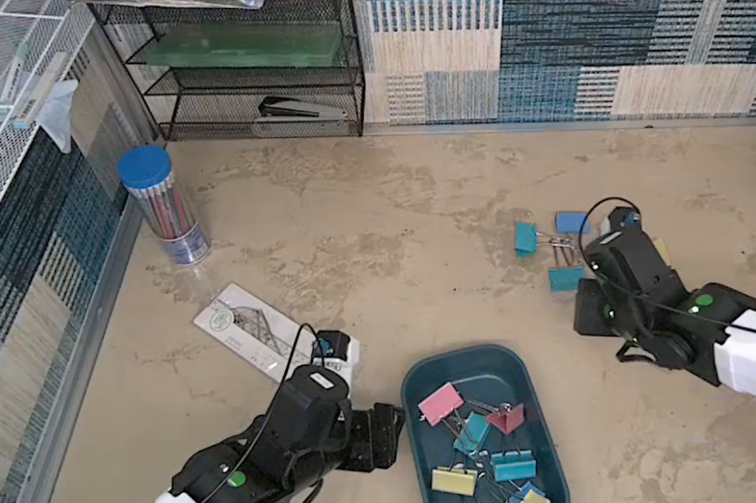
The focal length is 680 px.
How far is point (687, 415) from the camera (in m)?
0.904
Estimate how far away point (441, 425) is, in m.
0.877
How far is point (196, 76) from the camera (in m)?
1.164
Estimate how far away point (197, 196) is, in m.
1.149
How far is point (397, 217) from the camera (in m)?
1.112
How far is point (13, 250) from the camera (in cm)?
88.5
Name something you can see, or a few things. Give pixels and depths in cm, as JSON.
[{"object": "teal binder clip", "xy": [509, 465], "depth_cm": 84.1}, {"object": "white ruler package", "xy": [265, 333], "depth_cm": 97.5}, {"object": "yellow binder clip", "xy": [457, 479], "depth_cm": 82.6}, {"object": "teal binder clip front", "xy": [472, 435], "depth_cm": 85.9}, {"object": "teal plastic storage box", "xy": [491, 477], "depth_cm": 84.4}, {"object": "pencil tube blue lid", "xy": [145, 173], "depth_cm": 90.8}]
